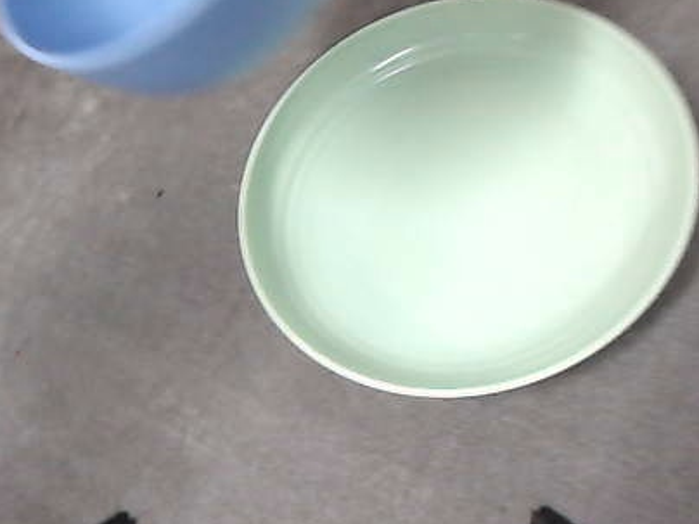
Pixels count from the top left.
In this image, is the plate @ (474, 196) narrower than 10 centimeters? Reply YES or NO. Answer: NO.
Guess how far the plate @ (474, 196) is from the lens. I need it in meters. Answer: Approximately 0.366 meters.
